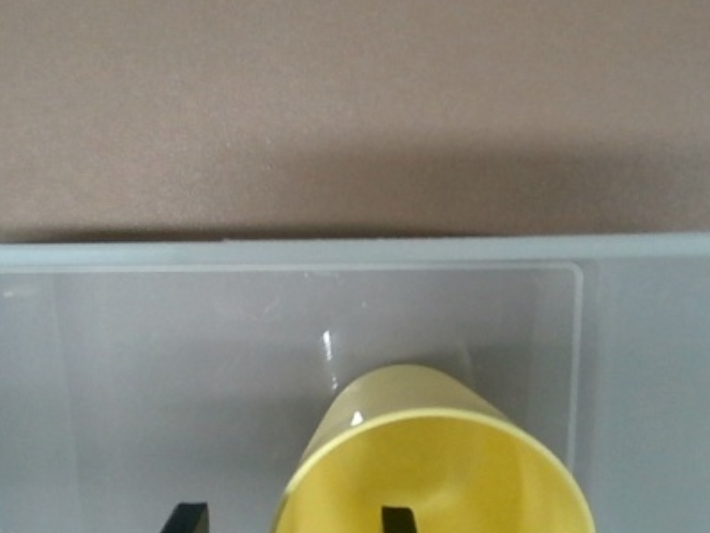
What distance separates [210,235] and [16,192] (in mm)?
67

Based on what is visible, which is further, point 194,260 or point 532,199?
point 532,199

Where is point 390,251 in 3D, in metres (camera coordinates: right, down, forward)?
(0.007, -0.003, 0.140)

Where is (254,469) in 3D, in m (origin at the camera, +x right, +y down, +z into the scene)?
(-0.036, 0.073, 0.243)

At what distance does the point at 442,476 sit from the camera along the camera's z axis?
240 millimetres

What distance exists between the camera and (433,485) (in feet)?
0.790

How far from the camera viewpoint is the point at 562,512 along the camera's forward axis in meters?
0.169

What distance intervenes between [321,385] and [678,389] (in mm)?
124

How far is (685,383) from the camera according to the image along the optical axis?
0.788ft

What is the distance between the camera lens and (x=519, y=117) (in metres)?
0.231

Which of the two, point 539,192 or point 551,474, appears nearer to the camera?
point 551,474

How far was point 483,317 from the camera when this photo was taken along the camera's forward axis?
0.237 m

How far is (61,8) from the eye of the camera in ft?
0.746

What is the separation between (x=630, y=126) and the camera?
9.10 inches

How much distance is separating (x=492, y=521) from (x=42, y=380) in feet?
0.527

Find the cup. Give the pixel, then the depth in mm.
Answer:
(447,524), 228 mm

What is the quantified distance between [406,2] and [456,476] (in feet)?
0.522

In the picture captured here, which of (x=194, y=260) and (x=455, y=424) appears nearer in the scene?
(x=194, y=260)
